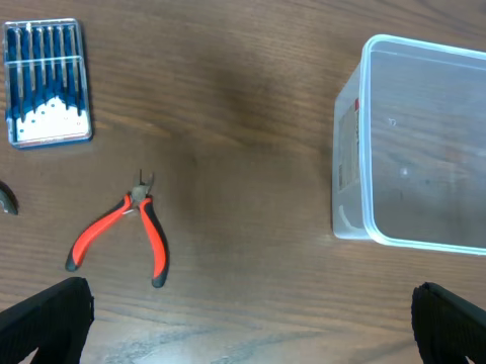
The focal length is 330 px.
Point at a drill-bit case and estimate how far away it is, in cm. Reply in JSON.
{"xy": [47, 95], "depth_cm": 32.2}
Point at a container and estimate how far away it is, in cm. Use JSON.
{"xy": [455, 157], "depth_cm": 38.1}
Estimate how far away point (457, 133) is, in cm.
38.9
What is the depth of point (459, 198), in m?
0.369
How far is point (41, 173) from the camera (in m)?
0.309
